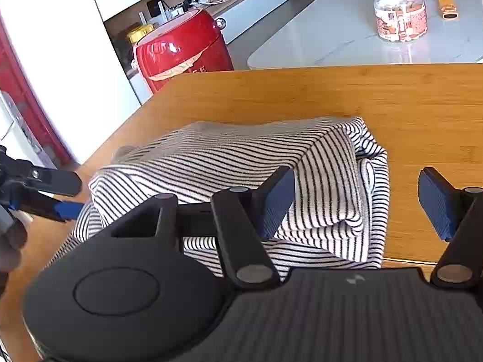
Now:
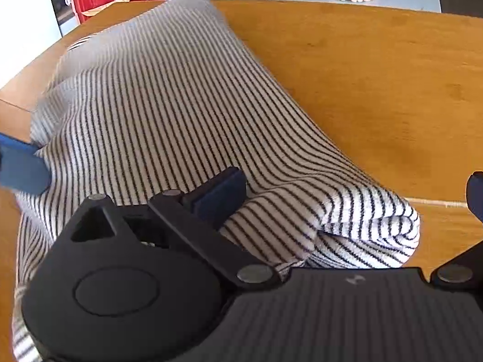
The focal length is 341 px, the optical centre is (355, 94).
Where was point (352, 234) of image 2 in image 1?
hidden
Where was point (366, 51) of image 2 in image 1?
[395, 118]
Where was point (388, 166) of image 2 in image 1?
[400, 231]
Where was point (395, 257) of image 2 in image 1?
hidden
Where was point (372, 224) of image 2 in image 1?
hidden
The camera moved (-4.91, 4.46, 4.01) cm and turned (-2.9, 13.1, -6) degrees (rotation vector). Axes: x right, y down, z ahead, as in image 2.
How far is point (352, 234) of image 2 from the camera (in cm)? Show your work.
Same point in image 1: hidden, so can't triangulate
Depth: about 12.6 cm
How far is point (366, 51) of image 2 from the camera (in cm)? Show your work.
Same point in image 1: (395, 118)
Lens distortion: small
Corrected for the turn = (395, 118) rotated by (2.9, -13.1, 6) degrees = (315, 101)
Shift in x = 315 - 366 = -51 px
Pixels from centre = 315 - 355 = -40 px
Depth = (focal length * move right - pixels from centre * move ahead) / shift = (341 * (-4.91) - (-40) * 4.01) / (-51) = (-1674.31 - (-160.4)) / (-51) = -1513.91 / (-51) = 29.7 cm
